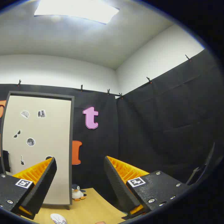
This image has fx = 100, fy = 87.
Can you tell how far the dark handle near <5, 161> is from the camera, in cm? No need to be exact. 20
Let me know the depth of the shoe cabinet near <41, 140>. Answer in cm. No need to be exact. 35
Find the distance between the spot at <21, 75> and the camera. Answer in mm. 1111
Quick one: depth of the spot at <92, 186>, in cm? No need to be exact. 83
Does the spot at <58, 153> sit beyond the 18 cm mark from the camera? Yes
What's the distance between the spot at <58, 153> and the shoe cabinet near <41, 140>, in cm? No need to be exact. 10
